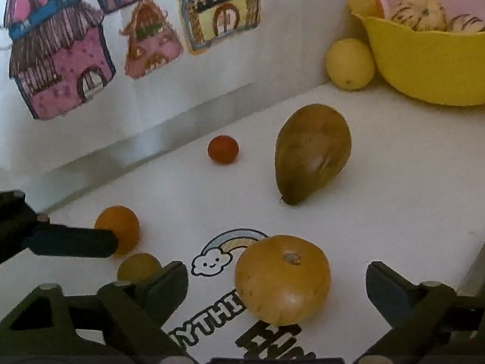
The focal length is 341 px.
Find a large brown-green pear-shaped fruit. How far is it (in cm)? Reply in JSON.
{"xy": [312, 154], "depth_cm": 21.8}
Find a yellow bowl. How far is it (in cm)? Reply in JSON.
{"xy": [441, 68], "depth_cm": 26.9}
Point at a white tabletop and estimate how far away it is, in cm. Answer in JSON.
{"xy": [432, 190], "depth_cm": 23.4}
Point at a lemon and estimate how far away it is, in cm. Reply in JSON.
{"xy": [350, 64], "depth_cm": 34.2}
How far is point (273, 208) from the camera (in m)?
0.235
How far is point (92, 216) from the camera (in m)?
0.238
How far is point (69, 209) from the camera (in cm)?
24.6
